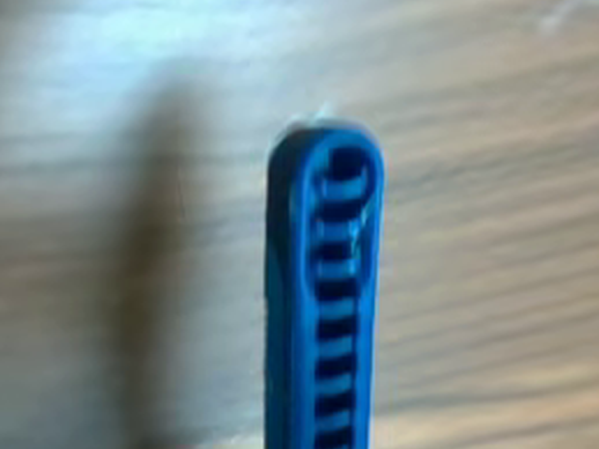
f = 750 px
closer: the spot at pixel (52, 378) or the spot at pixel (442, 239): the spot at pixel (52, 378)
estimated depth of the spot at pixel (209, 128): 11.7 cm
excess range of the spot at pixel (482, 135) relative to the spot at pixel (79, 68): 2.8 cm
